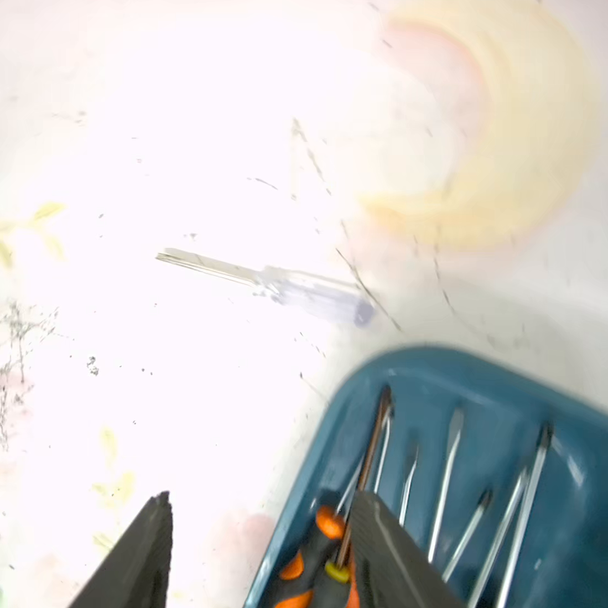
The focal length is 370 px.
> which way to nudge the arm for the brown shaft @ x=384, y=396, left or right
I'm going with right.
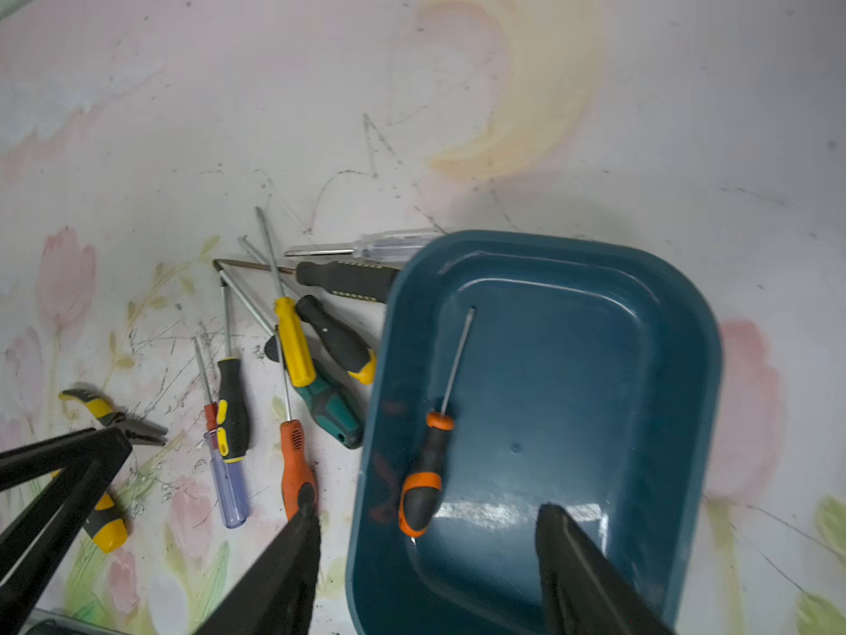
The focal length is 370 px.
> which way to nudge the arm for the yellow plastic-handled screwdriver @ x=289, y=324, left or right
I'm going with left.
